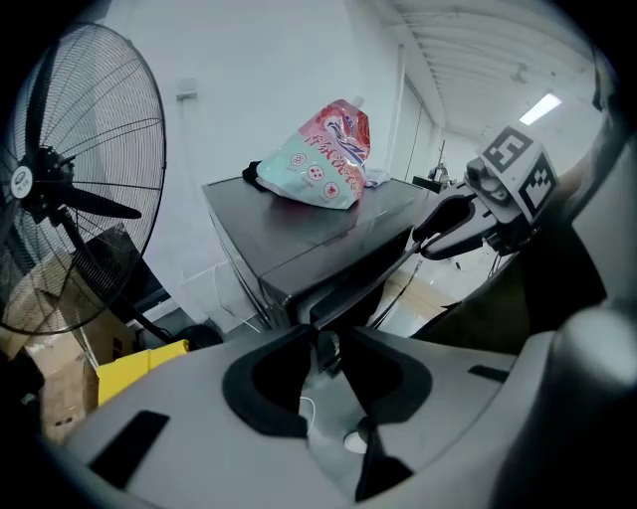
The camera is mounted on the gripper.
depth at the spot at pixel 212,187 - 13 in
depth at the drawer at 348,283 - 5 in
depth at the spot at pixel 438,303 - 48 in
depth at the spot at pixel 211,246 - 26 in
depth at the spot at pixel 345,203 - 9 in
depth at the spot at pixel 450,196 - 7 in
